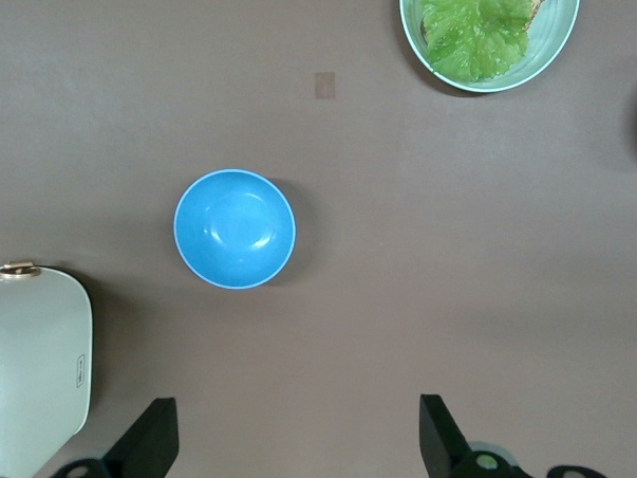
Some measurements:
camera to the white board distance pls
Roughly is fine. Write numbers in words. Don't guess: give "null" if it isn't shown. Seventeen inches
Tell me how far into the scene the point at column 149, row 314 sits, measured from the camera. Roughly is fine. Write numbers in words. Twenty-one inches
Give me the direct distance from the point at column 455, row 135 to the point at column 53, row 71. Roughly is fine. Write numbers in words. Nineteen inches
